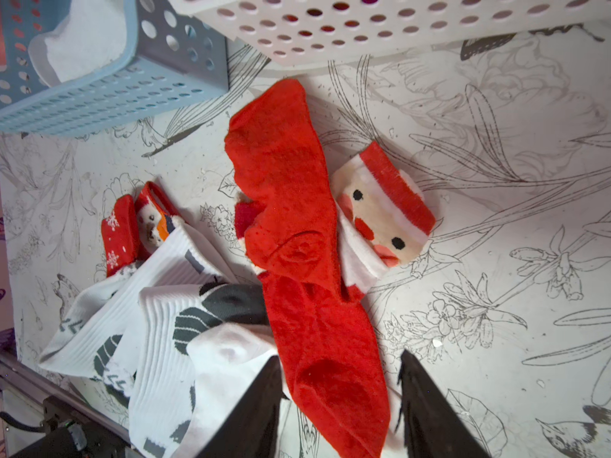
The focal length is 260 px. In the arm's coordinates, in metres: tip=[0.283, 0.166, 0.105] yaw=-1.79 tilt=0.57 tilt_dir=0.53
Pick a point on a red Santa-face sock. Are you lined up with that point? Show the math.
Red Santa-face sock: pixel (320, 323)
Going straight down, the gripper lands at: (397, 292)
Error right in the image ≈ -0.055 m
Error up in the image ≈ -0.026 m
Image right, in the arm's axes = (cos(yaw), sin(yaw)) = (cos(-1.79), sin(-1.79)) = (-0.217, -0.976)
Image up, in the arm's axes = (-sin(yaw), cos(yaw)) = (0.976, -0.217)
Move = error right · image right + error up · image up = -0.055 · (-0.217, -0.976) + (-0.026) · (0.976, -0.217) = (-0.013, 0.059) m
Goal = tip + move = (0.283, 0.166) + (-0.013, 0.059) = (0.270, 0.225) m
Distance to move = √((-0.013)² + 0.059²) = 0.060 m
Lined up (within 0.02 m)? 0.060 ≥ 0.02, so no
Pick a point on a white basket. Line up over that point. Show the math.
White basket: pixel (298, 31)
Going straight down, the gripper lands at: (397, 292)
Error right in the image ≈ -0.049 m
Error up in the image ≈ 0.152 m
Image right, in the arm's axes = (cos(yaw), sin(yaw)) = (cos(-1.79), sin(-1.79)) = (-0.217, -0.976)
Image up, in the arm's axes = (-sin(yaw), cos(yaw)) = (0.976, -0.217)
Move = error right · image right + error up · image up = -0.049 · (-0.217, -0.976) + 0.152 · (0.976, -0.217) = (0.159, 0.015) m
Goal = tip + move = (0.283, 0.166) + (0.159, 0.015) = (0.442, 0.181) m
Distance to move = √(0.159² + 0.015²) = 0.160 m
Lined up before moving (within 0.02 m)? 0.160 ≥ 0.02, so no
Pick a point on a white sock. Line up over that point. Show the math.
White sock: pixel (185, 309)
Going straight down, the gripper lands at: (397, 292)
Error right in the image ≈ -0.174 m
Error up in the image ≈ -0.027 m
Image right, in the arm's axes = (cos(yaw), sin(yaw)) = (cos(-1.79), sin(-1.79)) = (-0.217, -0.976)
Image up, in the arm's axes = (-sin(yaw), cos(yaw)) = (0.976, -0.217)
Move = error right · image right + error up · image up = -0.174 · (-0.217, -0.976) + (-0.027) · (0.976, -0.217) = (0.011, 0.176) m
Goal = tip + move = (0.283, 0.166) + (0.011, 0.176) = (0.294, 0.342) m
Distance to move = √(0.011² + 0.176²) = 0.176 m
Lined up before moving (within 0.02 m)? 0.176 ≥ 0.02, so no
